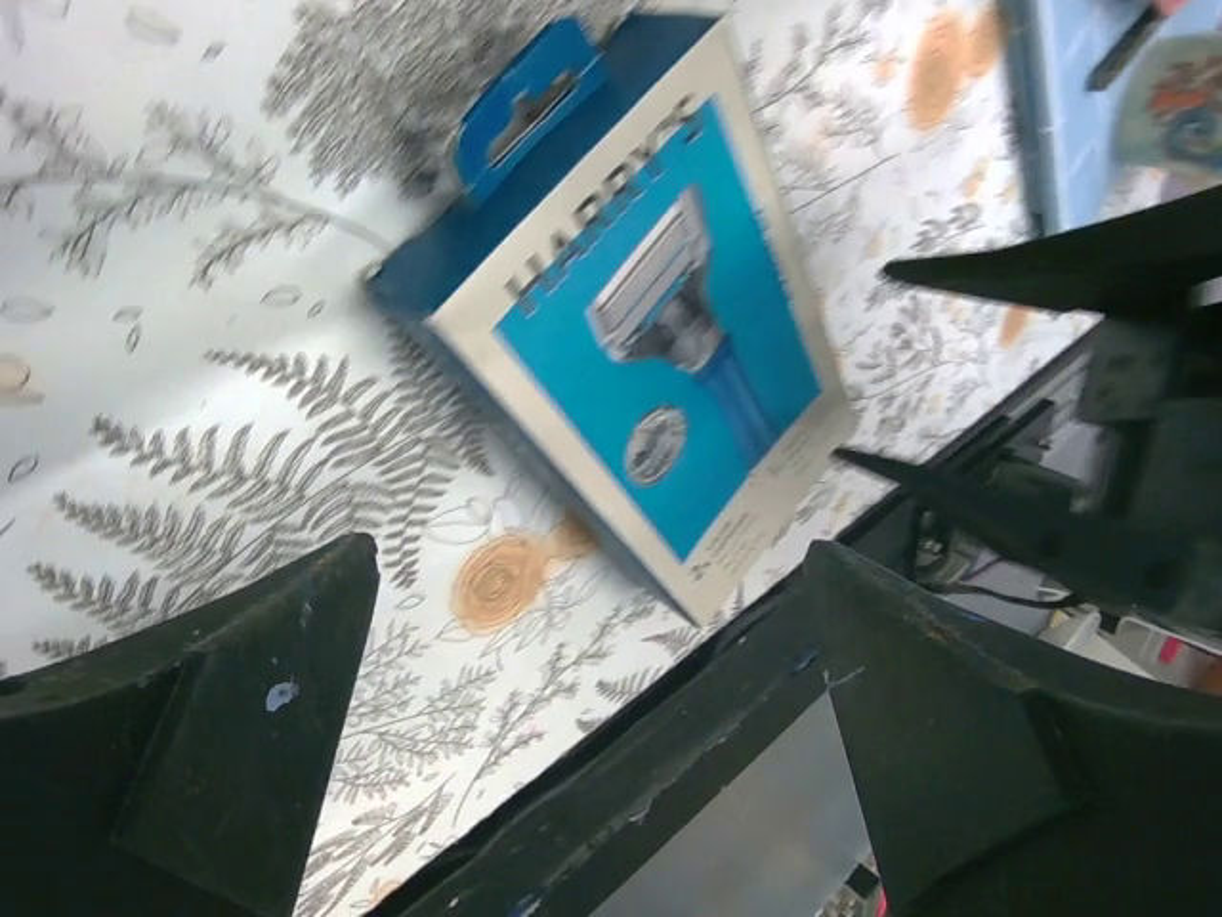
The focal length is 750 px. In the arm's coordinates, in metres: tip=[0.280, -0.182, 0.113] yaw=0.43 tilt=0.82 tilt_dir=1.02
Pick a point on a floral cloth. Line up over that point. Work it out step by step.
Floral cloth: at (214, 411)
Spot straight below the gripper: (371, 418)
Gap right in the picture ≈ -0.040 m
Gap up in the picture ≈ 0.013 m
Picture right, in the arm's axes = (cos(yaw), sin(yaw)) = (cos(0.43), sin(0.43)) = (0.909, 0.417)
Picture up, in the arm's axes = (-sin(yaw), cos(yaw)) = (-0.417, 0.909)
Move = gap right · picture right + gap up · picture up = -0.040 · (0.909, 0.417) + 0.013 · (-0.417, 0.909) = (-0.042, -0.005) m
Target = tip + move = (0.280, -0.182) + (-0.042, -0.005) = (0.238, -0.187) m
Length of the move = √((-0.042)² + (-0.005)²) = 0.042 m
Already lined up (within 0.02 m)? 0.042 ≥ 0.02, so no
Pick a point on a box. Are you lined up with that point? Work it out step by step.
Box: at (613, 287)
Spot straight below the gripper: (371, 418)
Gap right in the picture ≈ 0.059 m
Gap up in the picture ≈ 0.035 m
Picture right, in the arm's axes = (cos(yaw), sin(yaw)) = (cos(0.43), sin(0.43)) = (0.909, 0.417)
Picture up, in the arm's axes = (-sin(yaw), cos(yaw)) = (-0.417, 0.909)
Move = gap right · picture right + gap up · picture up = 0.059 · (0.909, 0.417) + 0.035 · (-0.417, 0.909) = (0.039, 0.056) m
Target = tip + move = (0.280, -0.182) + (0.039, 0.056) = (0.319, -0.126) m
Length of the move = √(0.039² + 0.056²) = 0.068 m
Lined up (within 0.02 m)? 0.068 ≥ 0.02, so no
